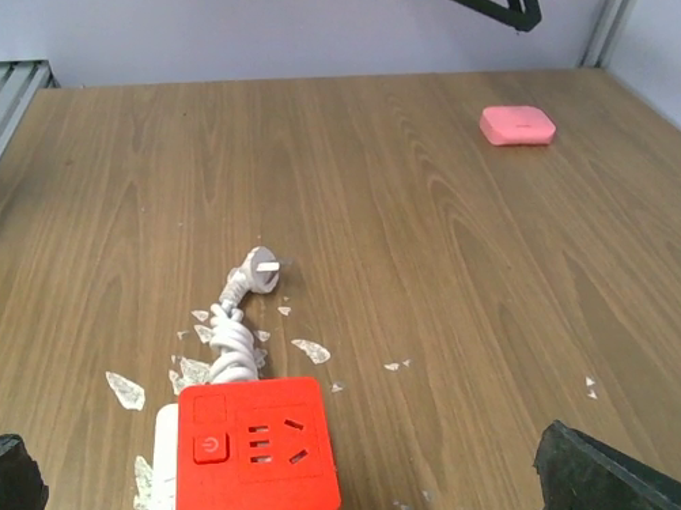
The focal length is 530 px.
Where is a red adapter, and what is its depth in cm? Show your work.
Position in the image: (258, 499)
Endpoints: (177, 486), (335, 468)
Size in pixels = √((335 - 177)² + (486 - 468)²) = 159 px
True size ≈ 5.8 cm
Distance from the camera = focal length · true size / size in pixels = 530 · 5.8 / 159 = 19.3 cm
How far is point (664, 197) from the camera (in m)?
0.474
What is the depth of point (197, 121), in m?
0.567
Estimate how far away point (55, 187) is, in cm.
47.9
